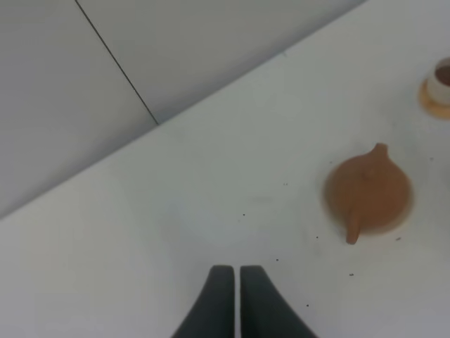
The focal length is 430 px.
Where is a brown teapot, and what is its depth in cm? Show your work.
Location: (368, 191)
Edges: (332, 215), (404, 173)
Size in the image = √((404 − 332)² + (215 − 173)²) = 83 px
Physical size ≈ 10.0 cm
Depth = focal length × physical size ÷ size in the image = 430 × 10.0 ÷ 83 = 51.8 cm
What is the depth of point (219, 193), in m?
0.594
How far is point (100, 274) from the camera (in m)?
0.583
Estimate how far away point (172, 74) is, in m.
0.621
